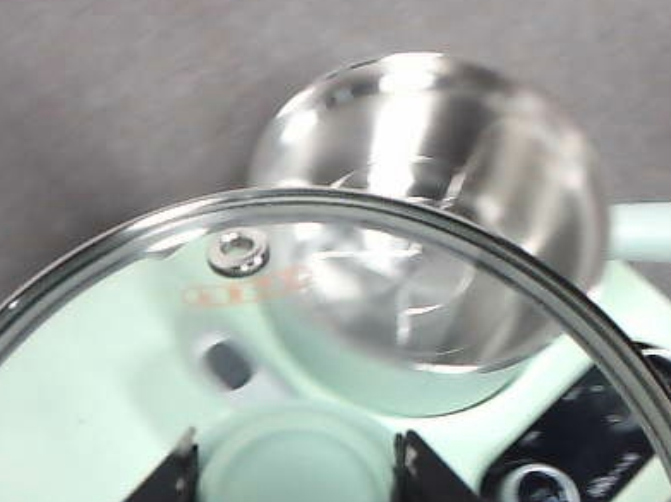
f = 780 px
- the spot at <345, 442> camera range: 10.6 cm.
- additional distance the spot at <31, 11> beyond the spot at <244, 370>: 19.7 cm.
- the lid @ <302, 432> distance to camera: 10.6 cm.
